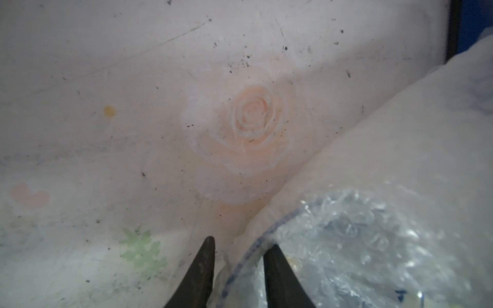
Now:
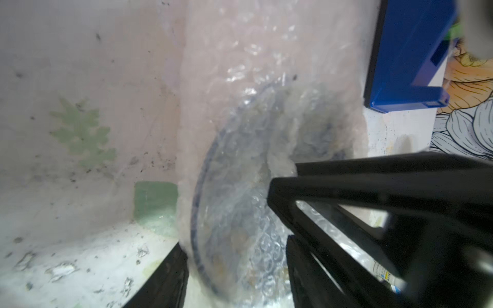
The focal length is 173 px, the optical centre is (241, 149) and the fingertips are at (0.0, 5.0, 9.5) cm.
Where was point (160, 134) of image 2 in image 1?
[199, 235]
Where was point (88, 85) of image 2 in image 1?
[141, 213]
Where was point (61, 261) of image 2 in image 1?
out of view
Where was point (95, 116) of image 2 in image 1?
[148, 235]
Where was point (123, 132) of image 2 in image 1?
[170, 241]
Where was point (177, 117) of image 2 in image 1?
[214, 214]
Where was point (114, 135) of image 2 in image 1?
[164, 246]
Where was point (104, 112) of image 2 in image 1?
[154, 230]
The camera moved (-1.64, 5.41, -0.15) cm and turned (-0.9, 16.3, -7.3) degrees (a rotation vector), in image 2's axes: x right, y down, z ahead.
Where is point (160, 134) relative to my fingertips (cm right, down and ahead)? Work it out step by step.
In image 1: (199, 235)
Lens distortion: small
Corrected for the turn = (199, 235) rotated by (0.9, -16.3, 7.3) degrees = (130, 233)
Disparity in y = 233 − 134 = 99 px
Pixels from centre = 233 − 149 = 84 px
Depth = (focal length × move down − pixels from centre × move ahead) / disparity = (173 × 5.41 − 84 × (-0.15)) / 99 = (935.93 − (-12.6)) / 99 = 948.53 / 99 = 9.6 cm
Right of the camera = (x − centre x) × depth / focal length = (160 − 241) × 9.6 / 173 = -4.5 cm
Down from the camera = (y − centre y) × depth / focal length = (134 − 149) × 9.6 / 173 = -0.8 cm
From the fingertips = (right, down, depth) − fingertips = (-4.5, -0.8, 9.6) − (0.0, 5.0, 9.5) = (-4.5, -5.8, 0.1) cm
Between the fingers? no
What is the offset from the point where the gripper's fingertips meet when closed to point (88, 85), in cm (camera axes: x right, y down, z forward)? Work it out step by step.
In image 1: (141, 213)
Lens distortion: small
Corrected for the turn = (141, 213) rotated by (0.9, -16.3, 7.3) degrees = (51, 206)
Disparity in y = 206 − 85 = 121 px
Pixels from centre = 206 − 149 = 57 px
Depth = (focal length × move down − pixels from centre × move ahead) / disparity = (173 × 5.41 − 57 × (-0.15)) / 121 = (935.93 − (-8.55)) / 121 = 944.48 / 121 = 7.8 cm
Right of the camera ≈ -6.9 cm
Down from the camera ≈ -2.7 cm
From the fingertips = (right, down, depth) − fingertips = (-6.9, -2.7, 7.8) − (0.0, 5.0, 9.5) = (-6.9, -7.7, -1.7) cm
Between the fingers? no
